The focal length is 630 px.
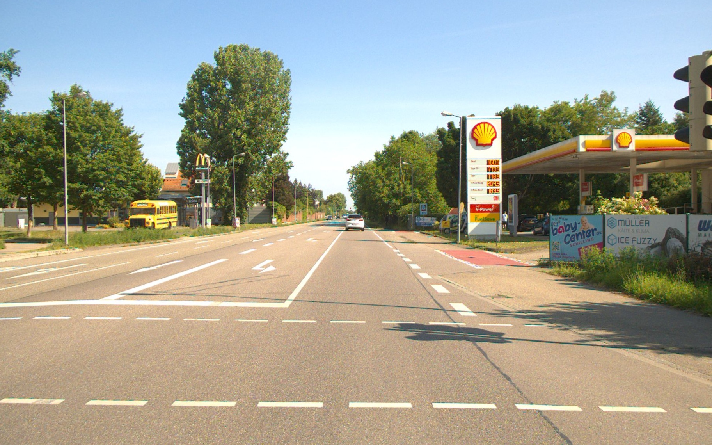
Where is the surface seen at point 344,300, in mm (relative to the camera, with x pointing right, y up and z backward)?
(-212, -1341, -11400)

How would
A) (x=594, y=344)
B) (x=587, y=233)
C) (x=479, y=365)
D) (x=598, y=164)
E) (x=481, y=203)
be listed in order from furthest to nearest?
(x=598, y=164), (x=481, y=203), (x=587, y=233), (x=594, y=344), (x=479, y=365)

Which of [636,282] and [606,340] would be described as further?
[636,282]

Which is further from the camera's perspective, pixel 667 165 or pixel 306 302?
pixel 667 165

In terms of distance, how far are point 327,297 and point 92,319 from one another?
415 centimetres

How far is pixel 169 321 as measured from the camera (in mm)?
9053

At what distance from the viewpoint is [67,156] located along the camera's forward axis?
133 feet

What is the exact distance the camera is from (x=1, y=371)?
19.9 feet

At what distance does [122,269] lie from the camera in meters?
18.4

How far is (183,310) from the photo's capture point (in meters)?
9.96

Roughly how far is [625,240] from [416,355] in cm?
1361

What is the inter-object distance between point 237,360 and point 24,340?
9.15 ft

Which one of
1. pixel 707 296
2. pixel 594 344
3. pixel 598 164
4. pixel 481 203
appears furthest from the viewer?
pixel 598 164

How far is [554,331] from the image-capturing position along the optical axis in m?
8.55

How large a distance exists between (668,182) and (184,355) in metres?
59.7

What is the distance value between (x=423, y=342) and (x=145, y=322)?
3941mm

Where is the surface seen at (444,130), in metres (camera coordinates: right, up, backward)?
(9.53, 9.44, -67.95)

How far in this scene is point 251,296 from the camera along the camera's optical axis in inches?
462

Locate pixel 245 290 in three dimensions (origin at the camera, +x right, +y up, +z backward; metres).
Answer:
(-2.21, -1.29, -12.68)

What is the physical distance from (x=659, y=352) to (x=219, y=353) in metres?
4.99

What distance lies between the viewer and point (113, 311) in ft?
32.4

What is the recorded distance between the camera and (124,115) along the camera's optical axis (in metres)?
43.8

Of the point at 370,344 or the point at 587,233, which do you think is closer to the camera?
the point at 370,344
